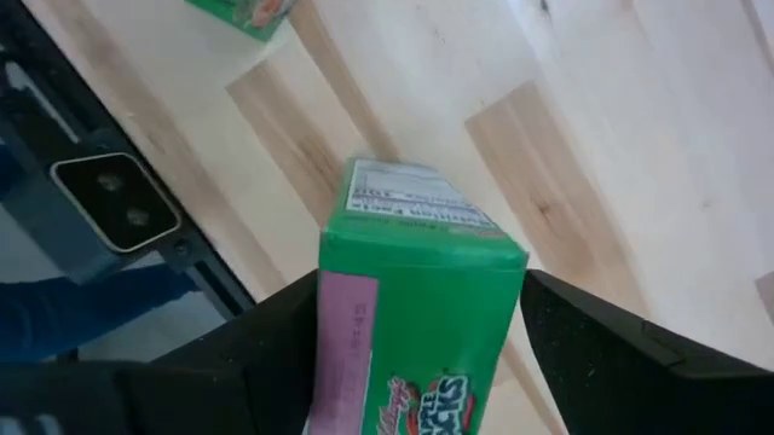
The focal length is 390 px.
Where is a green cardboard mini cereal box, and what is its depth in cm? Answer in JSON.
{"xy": [417, 314], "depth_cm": 7.7}
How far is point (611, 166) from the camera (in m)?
0.19
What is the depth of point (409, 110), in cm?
18.4
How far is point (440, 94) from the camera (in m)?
0.18
